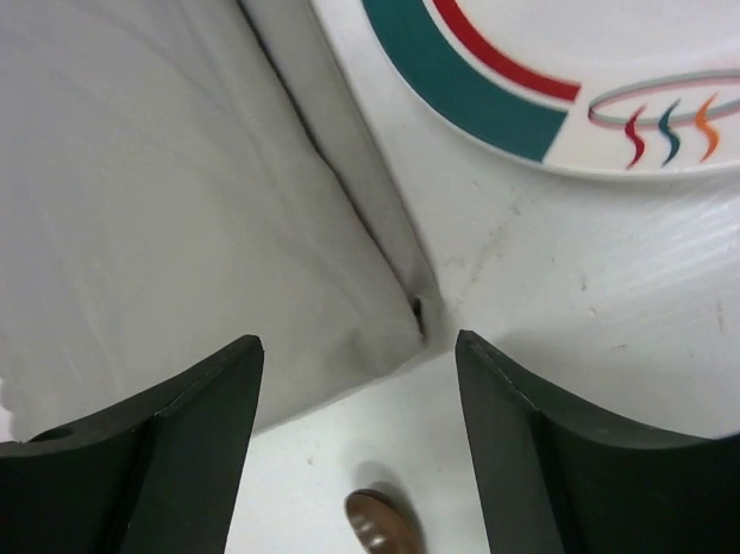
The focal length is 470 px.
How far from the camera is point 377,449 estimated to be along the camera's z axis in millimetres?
217

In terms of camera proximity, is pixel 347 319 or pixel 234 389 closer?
pixel 234 389

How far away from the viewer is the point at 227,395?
114 mm

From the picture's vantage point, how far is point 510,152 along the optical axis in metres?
0.140

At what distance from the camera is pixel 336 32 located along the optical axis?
195 mm

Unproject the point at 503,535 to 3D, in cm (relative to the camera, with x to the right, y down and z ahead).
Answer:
(2.8, 5.3, 9.5)

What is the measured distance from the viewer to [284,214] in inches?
8.61

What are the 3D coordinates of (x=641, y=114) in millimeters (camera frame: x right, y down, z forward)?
(74, -44, 127)

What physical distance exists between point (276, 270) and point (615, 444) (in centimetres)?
18.7

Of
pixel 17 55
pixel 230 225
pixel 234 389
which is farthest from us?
pixel 17 55

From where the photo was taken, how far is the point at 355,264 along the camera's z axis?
201 mm

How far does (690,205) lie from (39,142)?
423 mm

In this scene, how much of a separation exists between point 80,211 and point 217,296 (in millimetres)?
158

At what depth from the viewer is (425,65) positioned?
0.511ft

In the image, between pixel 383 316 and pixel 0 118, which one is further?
pixel 0 118

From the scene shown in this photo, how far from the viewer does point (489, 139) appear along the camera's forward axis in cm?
14.3

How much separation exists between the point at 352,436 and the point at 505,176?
0.139 meters

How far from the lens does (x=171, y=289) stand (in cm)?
28.7

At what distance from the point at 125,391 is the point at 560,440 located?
0.351 meters

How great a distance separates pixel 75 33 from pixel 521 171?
0.306 meters

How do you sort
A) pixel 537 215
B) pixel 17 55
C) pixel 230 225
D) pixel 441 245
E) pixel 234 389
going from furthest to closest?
pixel 17 55 → pixel 230 225 → pixel 441 245 → pixel 537 215 → pixel 234 389

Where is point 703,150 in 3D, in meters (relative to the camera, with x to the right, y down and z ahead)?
(0.082, -0.031, 0.114)

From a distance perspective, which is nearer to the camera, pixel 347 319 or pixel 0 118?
pixel 347 319
